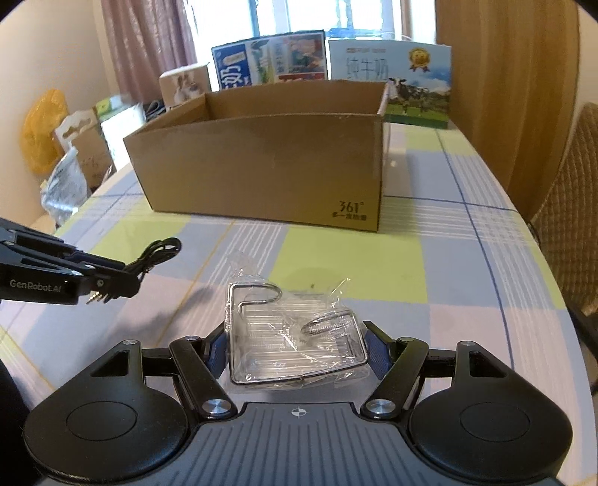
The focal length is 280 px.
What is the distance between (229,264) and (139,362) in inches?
8.57

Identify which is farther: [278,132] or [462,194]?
[462,194]

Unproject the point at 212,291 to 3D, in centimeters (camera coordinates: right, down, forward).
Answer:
(-8.3, 3.1, 25.9)

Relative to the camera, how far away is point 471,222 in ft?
0.968

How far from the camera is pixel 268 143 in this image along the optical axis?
256mm

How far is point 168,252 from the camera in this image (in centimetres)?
21.8

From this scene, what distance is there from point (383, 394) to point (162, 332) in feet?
0.730

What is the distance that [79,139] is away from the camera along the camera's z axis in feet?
3.026

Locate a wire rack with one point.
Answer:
[295, 340]

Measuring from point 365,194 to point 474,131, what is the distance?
0.633m

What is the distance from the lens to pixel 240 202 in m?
0.323

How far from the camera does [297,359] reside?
0.121 metres

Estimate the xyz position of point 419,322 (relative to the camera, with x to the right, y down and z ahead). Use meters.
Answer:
(0.098, 0.052, 0.209)

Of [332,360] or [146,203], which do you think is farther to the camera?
[146,203]

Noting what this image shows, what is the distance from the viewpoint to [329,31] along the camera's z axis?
2217 mm

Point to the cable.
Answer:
(157, 254)

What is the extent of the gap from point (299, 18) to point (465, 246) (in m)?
3.107

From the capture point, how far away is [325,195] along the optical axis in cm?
28.3

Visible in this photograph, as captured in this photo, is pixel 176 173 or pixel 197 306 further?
pixel 176 173
